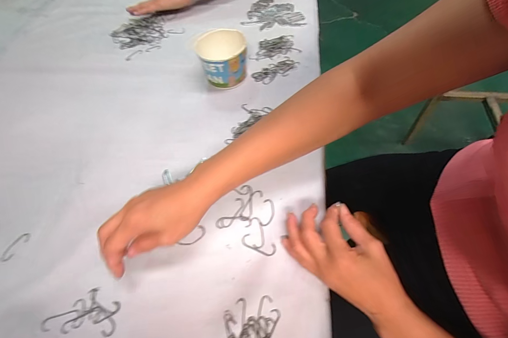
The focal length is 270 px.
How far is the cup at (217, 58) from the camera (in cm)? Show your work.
Edge pixels: (221, 28), (221, 89)
Actual size: about 11.5 cm
Apparent size = 89 - 28 = 61 px
Depth = focal length * actual size / apparent size = 270 * 11.5 / 61 = 50.9 cm
